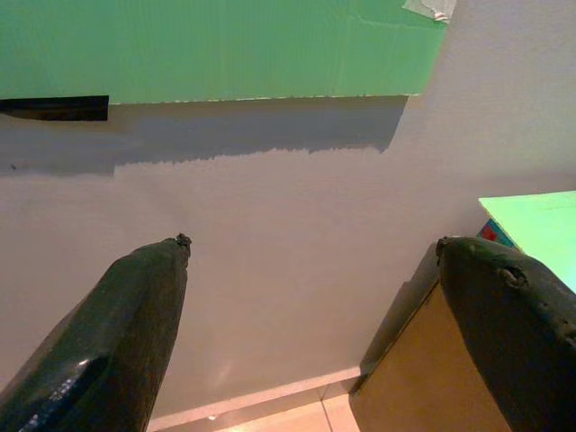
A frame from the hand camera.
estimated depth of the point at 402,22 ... 24.6 centimeters
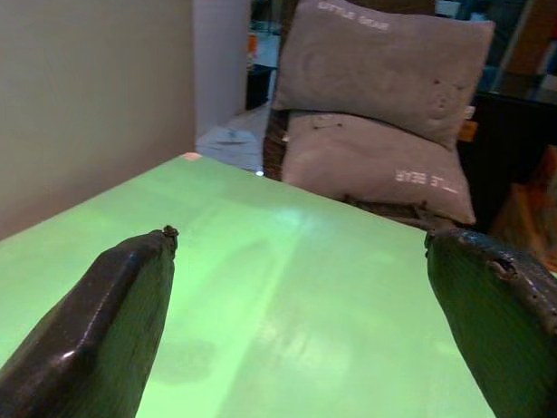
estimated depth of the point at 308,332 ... 32.0 centimeters
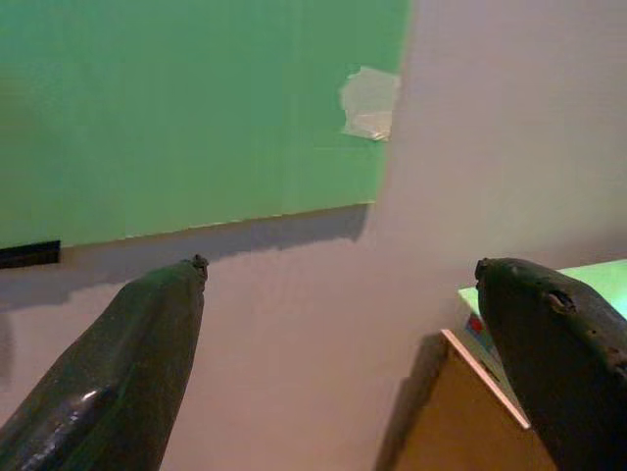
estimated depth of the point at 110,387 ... 5.6 centimeters
